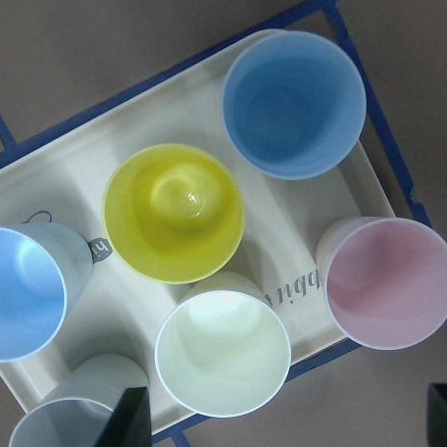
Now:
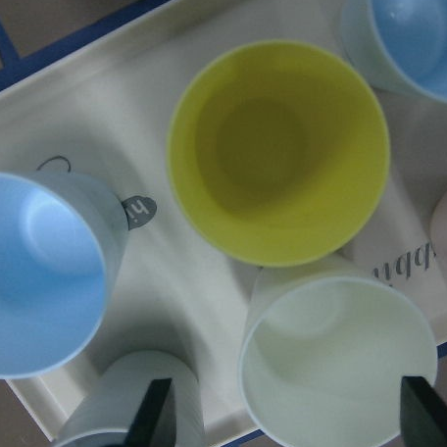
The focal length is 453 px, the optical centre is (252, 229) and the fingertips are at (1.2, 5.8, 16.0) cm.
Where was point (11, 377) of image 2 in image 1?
out of view
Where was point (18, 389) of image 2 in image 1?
[2, 372]
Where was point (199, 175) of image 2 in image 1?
[135, 224]
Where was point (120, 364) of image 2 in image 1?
[87, 364]
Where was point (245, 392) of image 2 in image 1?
[160, 371]
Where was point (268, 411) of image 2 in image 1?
[181, 387]
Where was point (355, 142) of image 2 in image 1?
[232, 202]
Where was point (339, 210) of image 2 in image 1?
[224, 246]
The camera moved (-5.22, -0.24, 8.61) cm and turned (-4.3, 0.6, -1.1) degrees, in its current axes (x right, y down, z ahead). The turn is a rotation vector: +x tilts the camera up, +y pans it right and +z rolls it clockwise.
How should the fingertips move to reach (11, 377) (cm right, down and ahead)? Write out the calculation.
Match in image 1: out of view, so can't triangulate
Depth by eye ≈ 16.1 cm
Right of the camera = (x - centre x) * depth / focal length = (11 - 252) * 16.1 / 453 = -8.6 cm
Down from the camera = (y - centre y) * depth / focal length = (377 - 229) * 16.1 / 453 = 5.3 cm
From the fingertips = (right, down, depth) - fingertips = (-8.6, 5.3, 16.1) - (1.2, 5.8, 16.0) = (-9.8, -0.5, 0.1) cm
Would the fingertips close on that exact spot? no
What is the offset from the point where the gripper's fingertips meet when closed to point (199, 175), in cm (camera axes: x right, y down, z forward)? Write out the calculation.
Match in image 1: (135, 224)
Lens distortion: small
Corrected for the turn = (135, 224) rotated by (4.3, -0.6, 1.1) degrees = (130, 188)
Parallax in x = 130 - 199 = -69 px
Pixels from centre = 130 - 252 = -122 px
Depth = (focal length * move right - pixels from centre * move ahead) / parallax = (453 * (-5.22) - (-122) * 8.61) / (-69) = (-2364.66 - (-1050.42)) / (-69) = -1314.24 / (-69) = 19.0 cm
Right of the camera = (x - centre x) * depth / focal length = (199 - 252) * 19.0 / 453 = -2.2 cm
Down from the camera = (y - centre y) * depth / focal length = (175 - 229) * 19.0 / 453 = -2.3 cm
From the fingertips = (right, down, depth) - fingertips = (-2.2, -2.3, 19.0) - (1.2, 5.8, 16.0) = (-3.4, -8.1, 3.0) cm
Would the fingertips close on that exact spot? no
